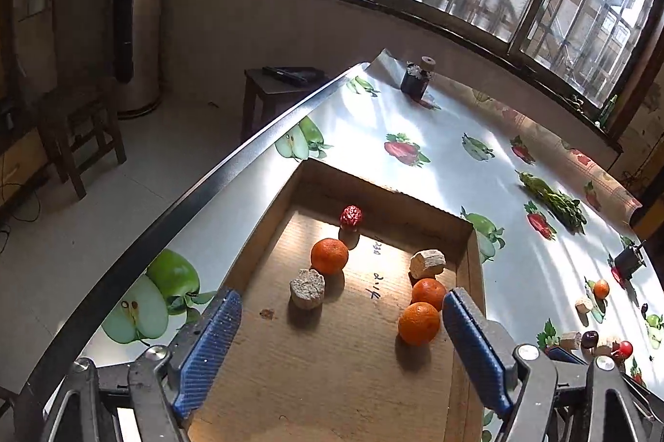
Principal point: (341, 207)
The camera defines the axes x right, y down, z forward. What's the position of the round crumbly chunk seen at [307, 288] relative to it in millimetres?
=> (-27, 60, 221)
